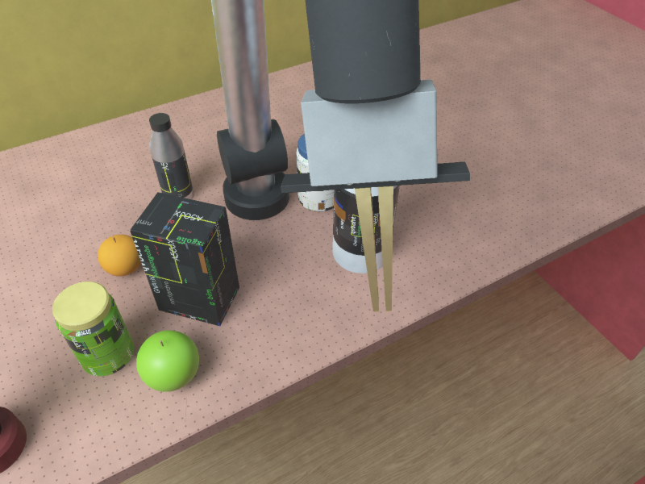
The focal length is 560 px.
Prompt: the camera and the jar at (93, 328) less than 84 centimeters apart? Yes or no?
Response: yes

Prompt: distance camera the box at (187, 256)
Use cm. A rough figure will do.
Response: 67 centimeters

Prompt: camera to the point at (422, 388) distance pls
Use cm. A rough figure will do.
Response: 169 centimeters

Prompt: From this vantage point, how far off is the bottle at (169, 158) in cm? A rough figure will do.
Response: 85 centimeters

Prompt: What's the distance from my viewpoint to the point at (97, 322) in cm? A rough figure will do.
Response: 64 centimeters

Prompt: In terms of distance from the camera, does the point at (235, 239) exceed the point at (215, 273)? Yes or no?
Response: yes

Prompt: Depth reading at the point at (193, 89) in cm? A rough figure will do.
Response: 118 centimeters

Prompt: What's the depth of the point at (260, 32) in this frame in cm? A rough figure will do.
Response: 69 centimeters

